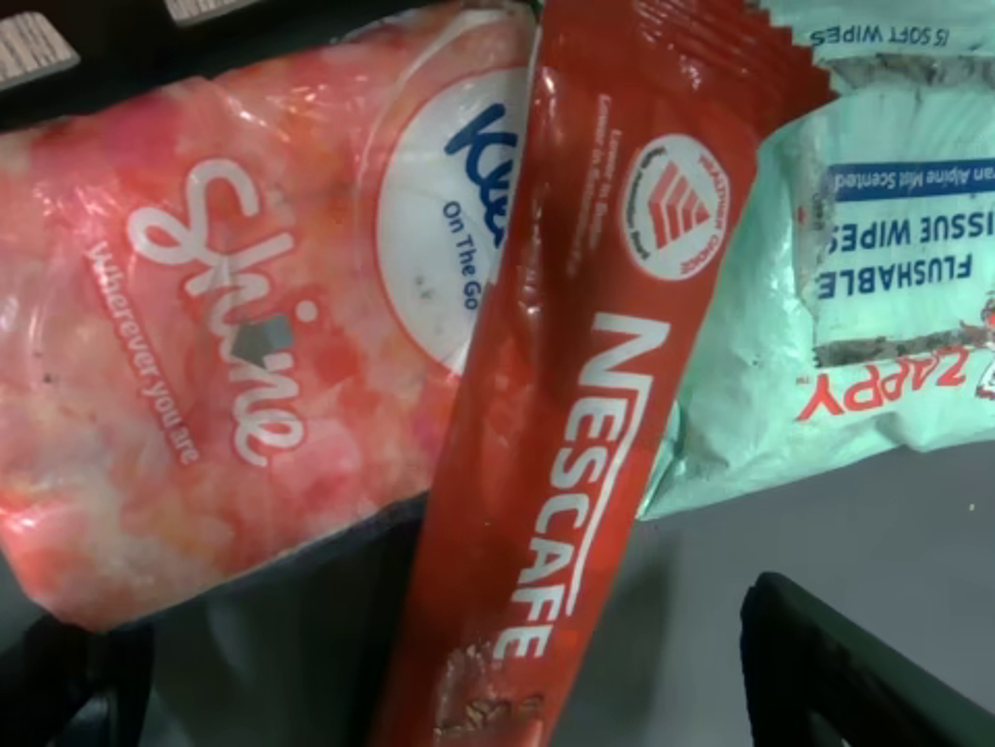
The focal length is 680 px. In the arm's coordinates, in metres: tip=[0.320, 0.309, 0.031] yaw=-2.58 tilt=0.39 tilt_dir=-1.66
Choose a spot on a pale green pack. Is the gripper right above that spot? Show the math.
Pale green pack: at (913, 324)
Spot straight below the gripper: (454, 613)
Gap right in the picture ≈ 0.065 m
Gap up in the picture ≈ 0.041 m
Picture right, in the arm's axes = (cos(yaw), sin(yaw)) = (cos(-2.58), sin(-2.58)) = (-0.846, -0.533)
Picture up, in the arm's axes = (-sin(yaw), cos(yaw)) = (0.533, -0.846)
Move = gap right × picture right + gap up × picture up = 0.065 × (-0.846, -0.533) + 0.041 × (0.533, -0.846) = (-0.033, -0.069) m
New position = tip + move = (0.320, 0.309) + (-0.033, -0.069) = (0.287, 0.240) m
Length of the move = √((-0.033)² + (-0.069)²) = 0.076 m
Lined up (within 0.02 m)? 0.076 ≥ 0.02, so no
